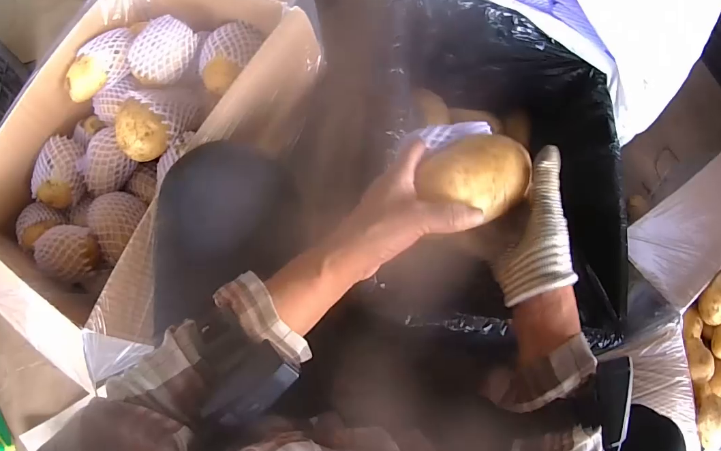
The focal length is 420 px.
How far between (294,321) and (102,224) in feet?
1.086

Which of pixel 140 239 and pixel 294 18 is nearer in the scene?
pixel 140 239

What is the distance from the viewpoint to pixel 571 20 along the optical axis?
544mm

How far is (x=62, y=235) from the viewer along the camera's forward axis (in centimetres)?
41.7

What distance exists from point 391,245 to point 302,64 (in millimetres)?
299

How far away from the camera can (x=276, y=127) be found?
503 mm

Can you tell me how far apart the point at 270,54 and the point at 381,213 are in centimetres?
26.0

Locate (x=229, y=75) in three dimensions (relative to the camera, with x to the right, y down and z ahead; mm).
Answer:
(-164, -196, 501)

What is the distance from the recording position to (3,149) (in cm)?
39.3

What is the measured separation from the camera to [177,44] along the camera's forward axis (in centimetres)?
46.9

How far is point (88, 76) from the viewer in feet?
1.493

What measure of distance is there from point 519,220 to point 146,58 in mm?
482

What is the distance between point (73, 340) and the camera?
34.2 cm

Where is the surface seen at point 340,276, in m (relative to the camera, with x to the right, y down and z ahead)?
(-0.015, 0.037, 0.309)

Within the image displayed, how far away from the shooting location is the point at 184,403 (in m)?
0.254

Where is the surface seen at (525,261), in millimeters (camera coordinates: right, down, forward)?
(141, 29, 336)

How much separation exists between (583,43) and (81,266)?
793 millimetres

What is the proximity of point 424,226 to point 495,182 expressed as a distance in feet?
0.261

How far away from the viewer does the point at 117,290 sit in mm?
359
